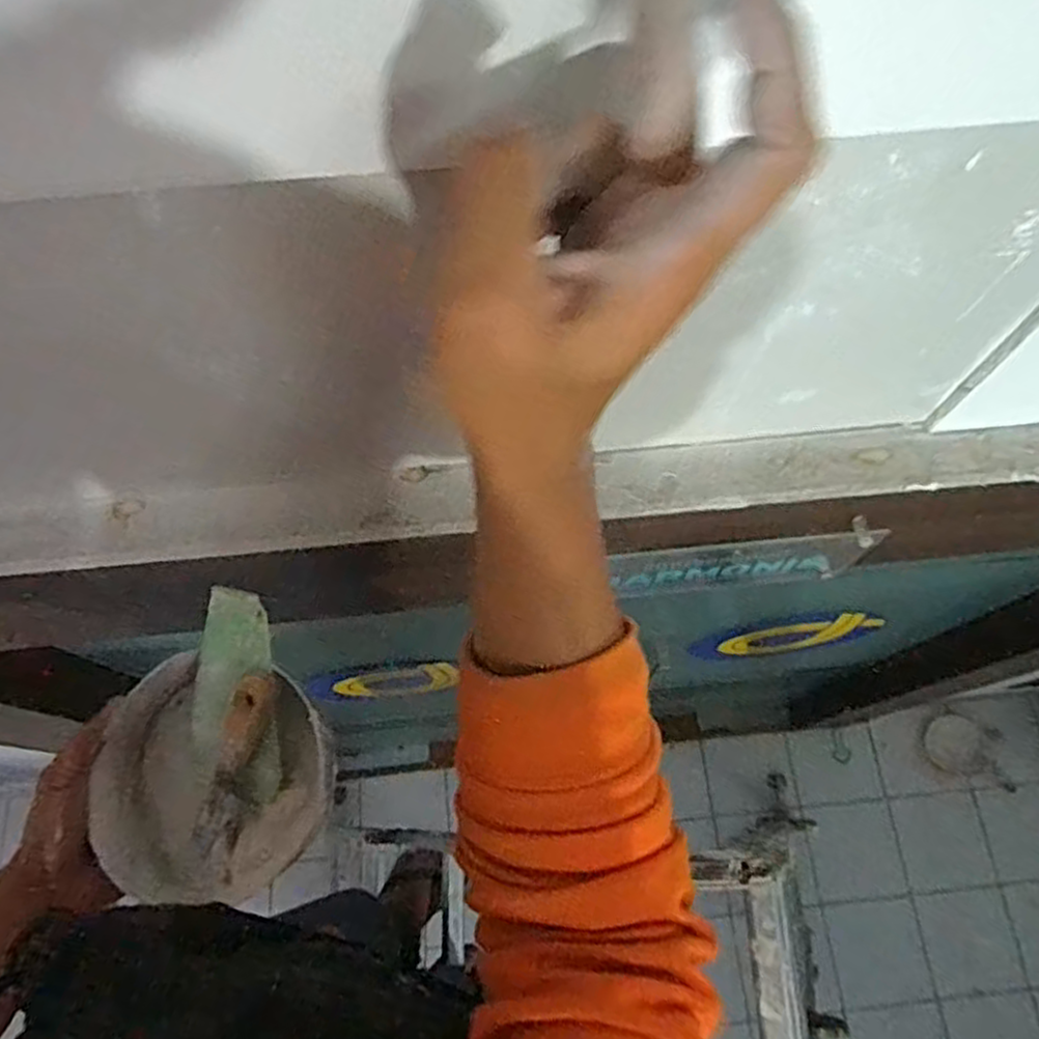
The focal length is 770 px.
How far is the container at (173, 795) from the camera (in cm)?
54.8
